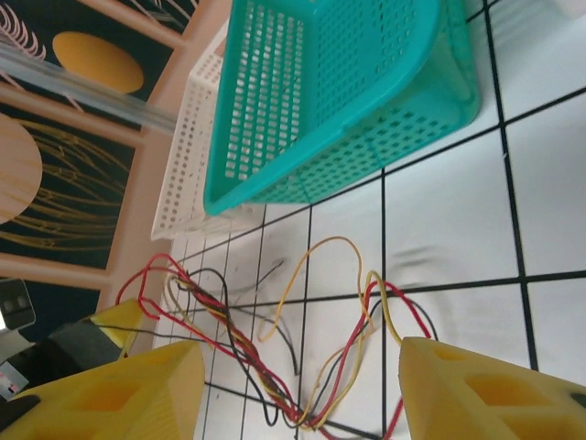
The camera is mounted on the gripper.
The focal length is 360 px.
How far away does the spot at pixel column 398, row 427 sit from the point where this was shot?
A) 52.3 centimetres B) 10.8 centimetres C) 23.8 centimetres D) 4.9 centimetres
C
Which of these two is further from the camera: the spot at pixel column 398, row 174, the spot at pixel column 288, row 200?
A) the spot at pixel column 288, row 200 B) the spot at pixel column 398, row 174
A
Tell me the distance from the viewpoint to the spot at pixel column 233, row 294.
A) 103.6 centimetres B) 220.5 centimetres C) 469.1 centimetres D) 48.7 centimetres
D
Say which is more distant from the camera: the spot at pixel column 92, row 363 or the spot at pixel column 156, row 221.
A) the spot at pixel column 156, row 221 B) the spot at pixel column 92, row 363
A
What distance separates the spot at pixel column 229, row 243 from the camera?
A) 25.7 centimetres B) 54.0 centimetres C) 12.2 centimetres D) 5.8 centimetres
B
